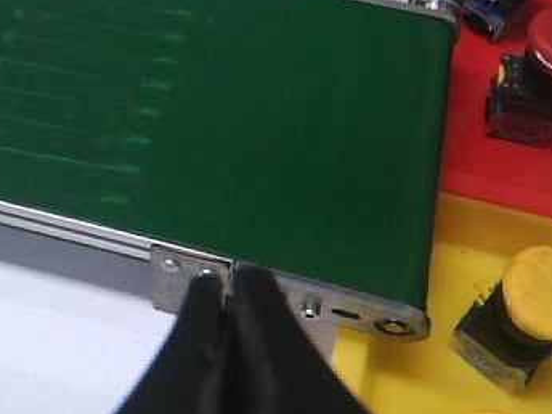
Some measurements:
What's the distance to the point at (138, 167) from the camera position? Close to 32.8 centimetres.
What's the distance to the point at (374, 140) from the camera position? Close to 34.7 centimetres.
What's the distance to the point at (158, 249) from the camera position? Close to 31.7 centimetres.
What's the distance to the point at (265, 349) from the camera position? Close to 9.1 centimetres.
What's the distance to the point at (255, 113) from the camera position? Close to 34.6 centimetres.
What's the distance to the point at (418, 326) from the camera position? Close to 31.8 centimetres.
